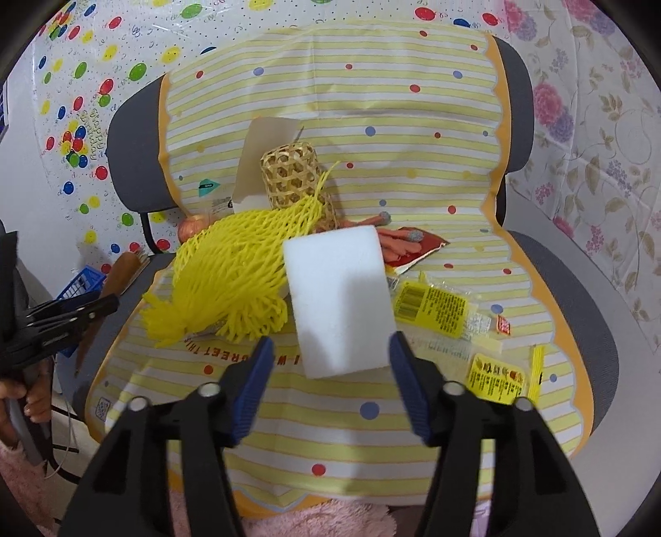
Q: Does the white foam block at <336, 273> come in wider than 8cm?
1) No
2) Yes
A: 1
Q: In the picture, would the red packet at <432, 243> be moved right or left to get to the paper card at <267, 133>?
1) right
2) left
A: 2
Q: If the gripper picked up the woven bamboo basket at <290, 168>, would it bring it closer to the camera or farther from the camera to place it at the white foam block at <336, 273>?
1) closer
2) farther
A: 1
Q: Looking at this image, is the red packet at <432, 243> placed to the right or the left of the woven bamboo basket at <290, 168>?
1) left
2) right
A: 2
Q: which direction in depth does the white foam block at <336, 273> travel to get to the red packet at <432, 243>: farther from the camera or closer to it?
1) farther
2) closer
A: 1
